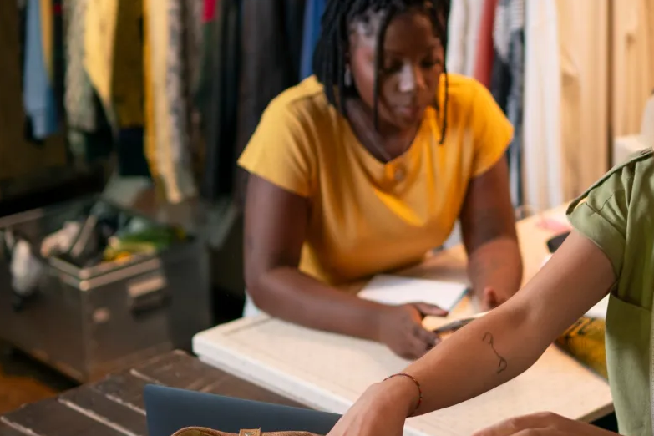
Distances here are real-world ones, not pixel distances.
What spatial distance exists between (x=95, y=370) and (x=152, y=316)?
0.23m

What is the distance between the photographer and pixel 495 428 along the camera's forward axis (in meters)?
1.11

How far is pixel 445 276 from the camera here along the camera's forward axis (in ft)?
7.40

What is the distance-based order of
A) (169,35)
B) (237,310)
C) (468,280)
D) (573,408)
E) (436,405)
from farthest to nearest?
(237,310) > (169,35) > (468,280) > (573,408) > (436,405)

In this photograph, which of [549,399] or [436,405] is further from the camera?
[549,399]

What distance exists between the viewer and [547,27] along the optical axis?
2816 millimetres

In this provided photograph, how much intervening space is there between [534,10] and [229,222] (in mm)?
1264

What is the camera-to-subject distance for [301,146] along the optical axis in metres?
2.16

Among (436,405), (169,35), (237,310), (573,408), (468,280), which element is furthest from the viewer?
(237,310)

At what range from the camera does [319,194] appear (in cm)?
221

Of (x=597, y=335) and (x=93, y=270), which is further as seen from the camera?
(x=93, y=270)

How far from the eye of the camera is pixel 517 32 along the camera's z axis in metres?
2.87

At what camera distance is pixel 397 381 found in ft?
4.31

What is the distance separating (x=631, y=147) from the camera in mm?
2756

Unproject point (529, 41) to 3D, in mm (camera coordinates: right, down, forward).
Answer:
(471, -409, 2852)

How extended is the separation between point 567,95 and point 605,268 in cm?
150

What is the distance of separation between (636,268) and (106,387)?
0.81 metres

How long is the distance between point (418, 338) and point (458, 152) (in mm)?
535

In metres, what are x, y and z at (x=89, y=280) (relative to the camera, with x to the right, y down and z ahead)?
(-0.65, 0.17, 3.45)

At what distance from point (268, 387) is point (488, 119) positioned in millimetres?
760

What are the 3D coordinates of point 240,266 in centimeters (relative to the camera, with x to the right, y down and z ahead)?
(-28, 16, 406)

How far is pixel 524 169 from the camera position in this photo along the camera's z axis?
295 centimetres

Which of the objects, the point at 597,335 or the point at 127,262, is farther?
the point at 127,262
